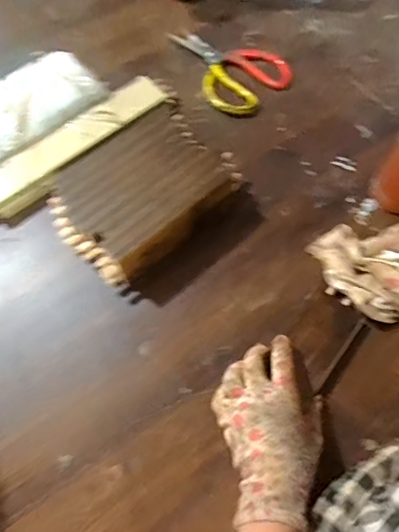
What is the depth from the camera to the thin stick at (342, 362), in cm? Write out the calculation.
Opposite edges: (366, 321), (318, 395)
True size across the line of sight ~ 9.7 cm
Size in pixels = sqrt((366 - 318)**2 + (395 - 321)**2) = 88 px
Focal length ~ 420 px
Distance = focal length * true size / size in pixels = 420 * 9.7 / 88 = 46.3 cm
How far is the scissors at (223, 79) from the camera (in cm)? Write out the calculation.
Opposite edges: (168, 38), (290, 68)
True size across the line of sight ~ 19.7 cm
Size in pixels = sqrt((290 - 168)**2 + (68 - 38)**2) = 126 px
Distance = focal length * true size / size in pixels = 420 * 19.7 / 126 = 65.7 cm
